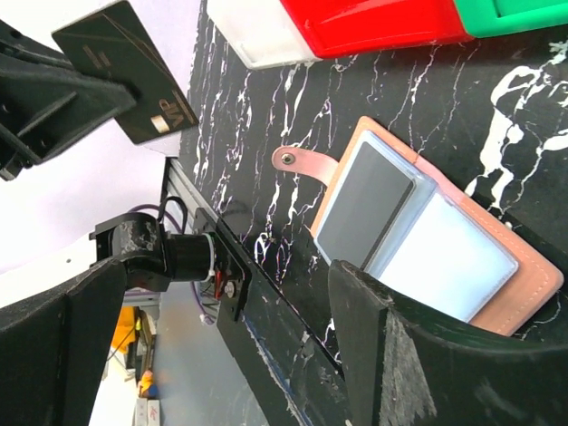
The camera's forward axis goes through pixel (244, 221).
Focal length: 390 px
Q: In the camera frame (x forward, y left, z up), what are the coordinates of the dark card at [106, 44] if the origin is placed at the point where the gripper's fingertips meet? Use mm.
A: (71, 70, 117)
